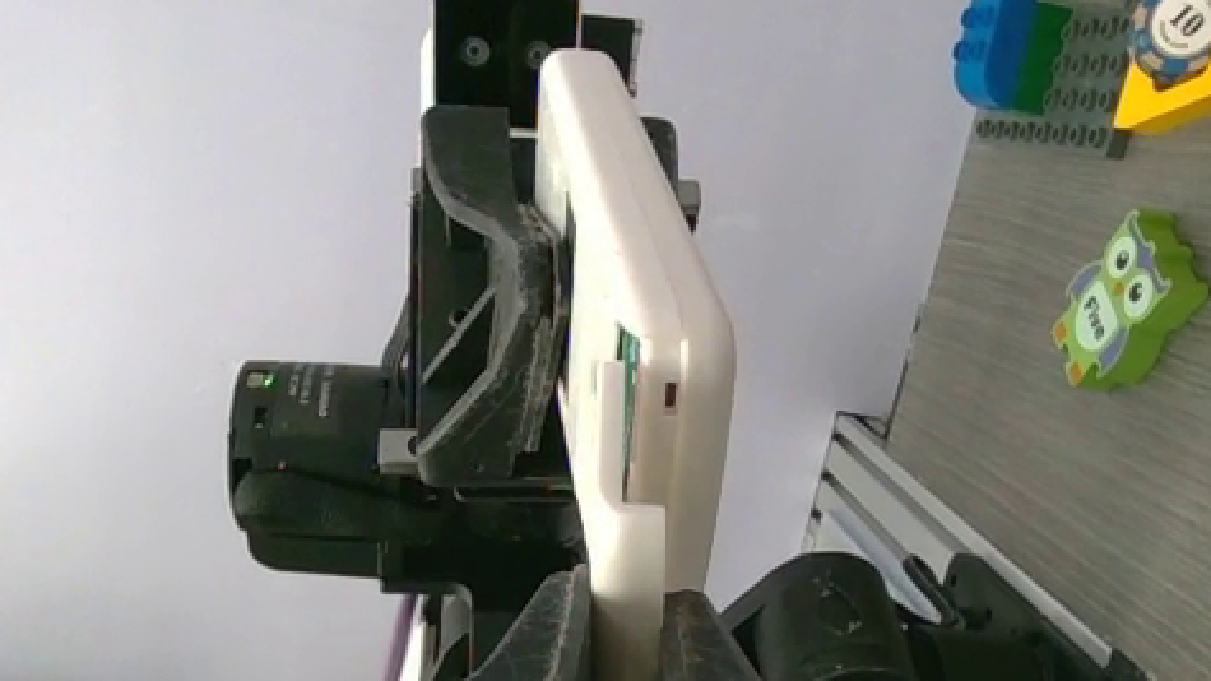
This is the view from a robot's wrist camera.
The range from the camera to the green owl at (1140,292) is 44cm.
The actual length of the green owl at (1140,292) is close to 7cm.
